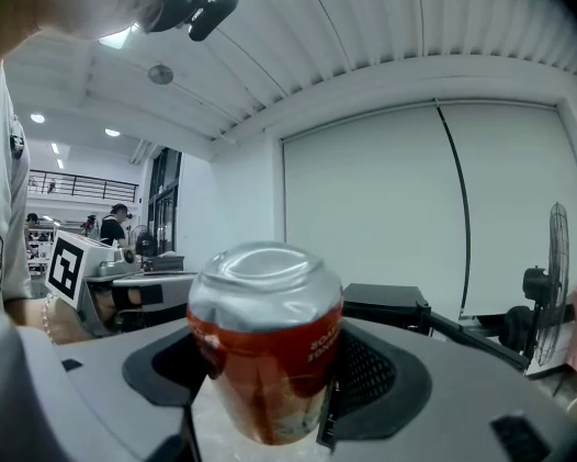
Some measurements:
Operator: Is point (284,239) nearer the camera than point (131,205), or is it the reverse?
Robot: Point (284,239)
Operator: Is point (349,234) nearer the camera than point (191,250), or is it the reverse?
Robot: Point (349,234)
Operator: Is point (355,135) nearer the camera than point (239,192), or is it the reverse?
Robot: Point (355,135)
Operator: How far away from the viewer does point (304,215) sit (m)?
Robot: Around 1.72 metres
